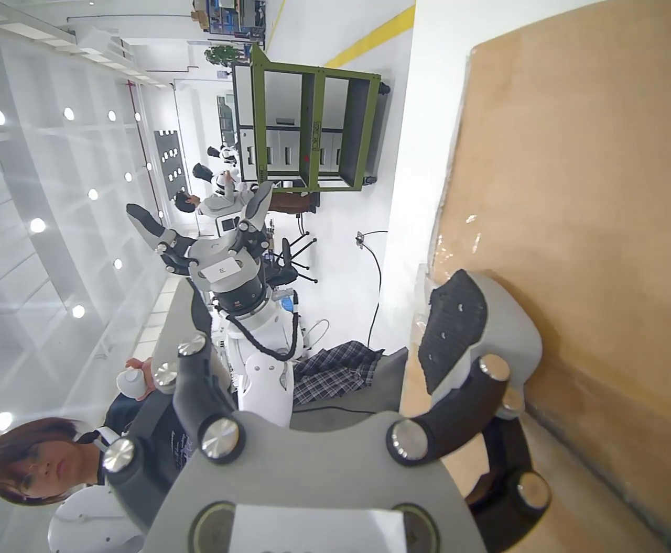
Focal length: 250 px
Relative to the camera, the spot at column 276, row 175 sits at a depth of 1632 millimetres.
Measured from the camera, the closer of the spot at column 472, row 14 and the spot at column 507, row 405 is the spot at column 507, row 405.
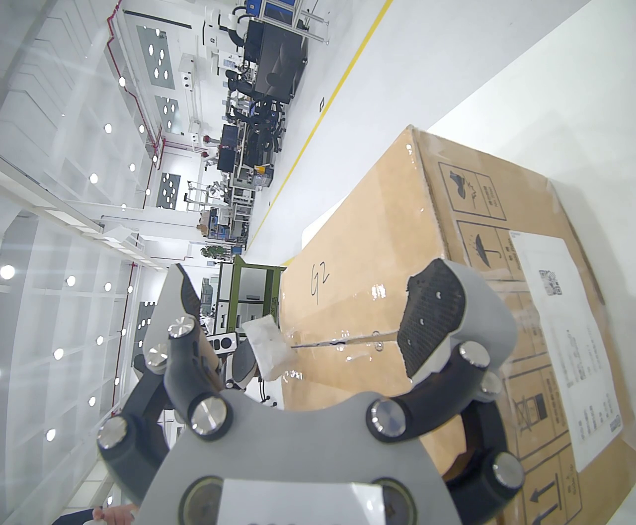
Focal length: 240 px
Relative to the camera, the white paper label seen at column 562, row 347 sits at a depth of 120 millimetres.
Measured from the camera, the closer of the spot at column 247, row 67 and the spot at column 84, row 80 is the spot at column 247, row 67.
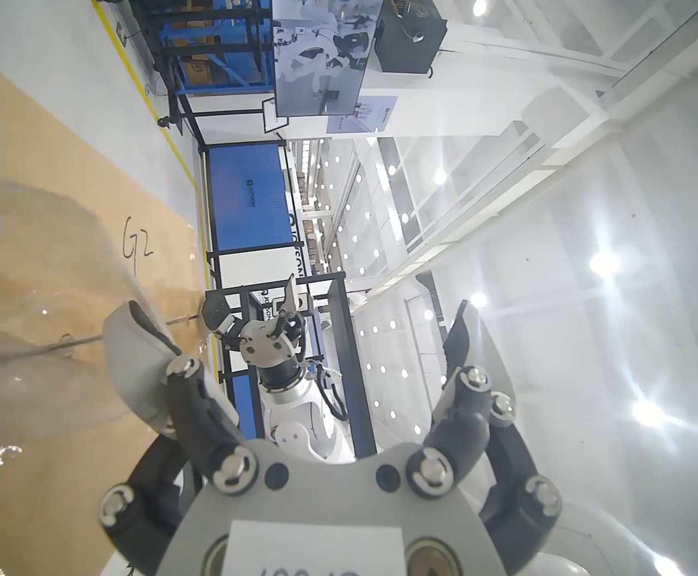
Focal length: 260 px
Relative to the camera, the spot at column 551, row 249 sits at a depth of 4198 millimetres.
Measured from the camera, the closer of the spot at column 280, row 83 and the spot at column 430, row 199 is the spot at column 280, row 83.
